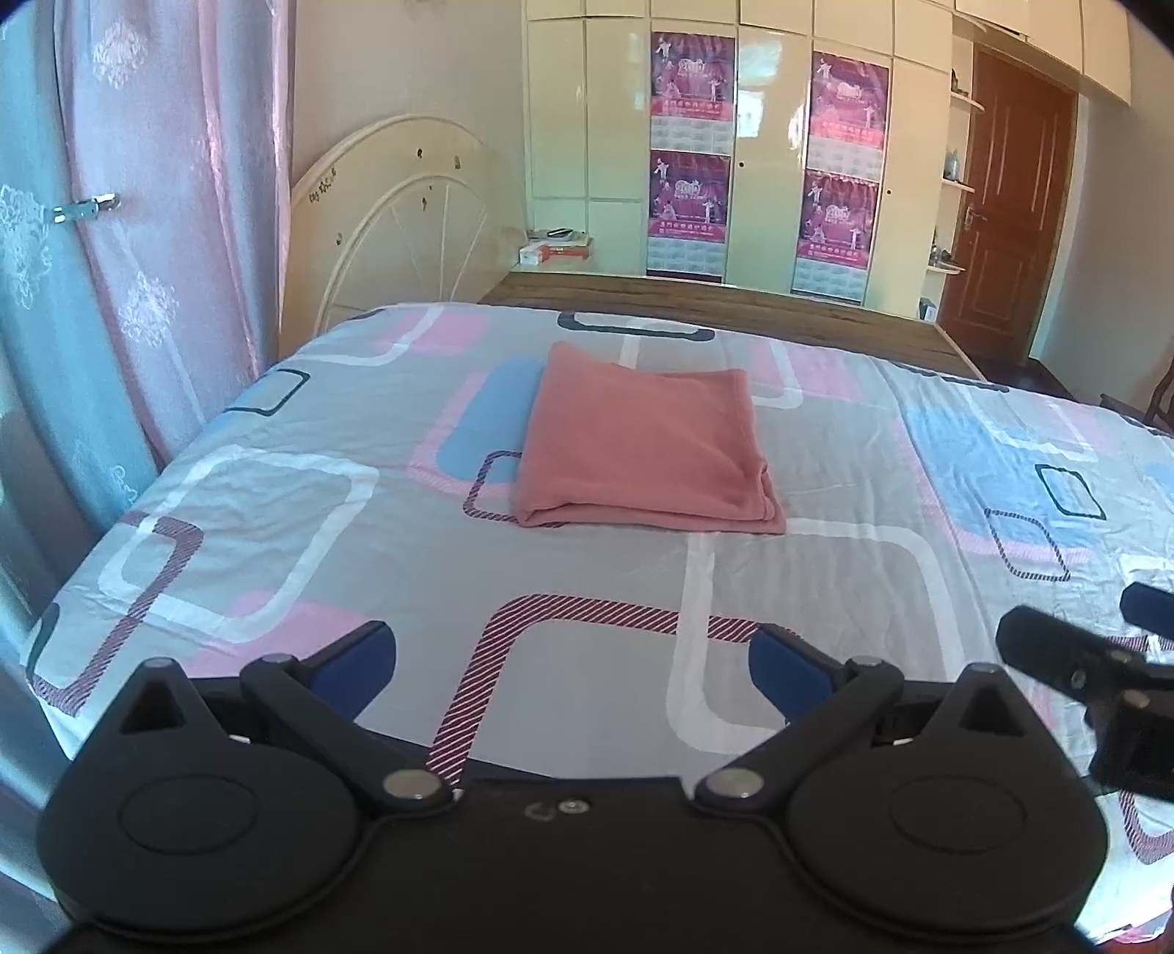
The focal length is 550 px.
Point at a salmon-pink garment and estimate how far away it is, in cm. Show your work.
Position in the image: (646, 448)
Endpoints: (527, 434), (756, 441)
Span in the image = √((756 - 527)² + (441 - 434)²) = 229 px
Real span ≈ 23.7 cm
Distance = focal length × real span / span in the image = 550 × 23.7 / 229 = 56.9 cm
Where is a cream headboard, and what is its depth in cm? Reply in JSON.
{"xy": [397, 221], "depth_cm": 136.5}
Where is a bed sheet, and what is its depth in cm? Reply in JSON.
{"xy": [294, 514], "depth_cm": 52.2}
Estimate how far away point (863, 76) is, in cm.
176.3
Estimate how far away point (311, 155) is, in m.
1.00
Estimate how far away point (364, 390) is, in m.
0.71
